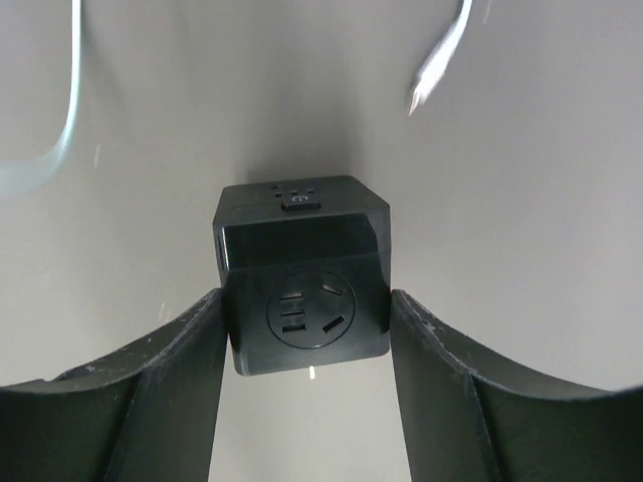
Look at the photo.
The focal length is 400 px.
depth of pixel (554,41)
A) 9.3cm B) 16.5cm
B

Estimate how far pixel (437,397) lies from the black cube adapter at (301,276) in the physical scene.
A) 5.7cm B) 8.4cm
A

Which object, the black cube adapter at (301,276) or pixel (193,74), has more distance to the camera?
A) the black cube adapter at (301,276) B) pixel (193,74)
B

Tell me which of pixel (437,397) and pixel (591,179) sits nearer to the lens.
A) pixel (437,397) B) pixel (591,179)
A

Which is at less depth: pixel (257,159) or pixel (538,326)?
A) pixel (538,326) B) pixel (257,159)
B

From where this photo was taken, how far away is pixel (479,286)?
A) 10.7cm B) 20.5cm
B

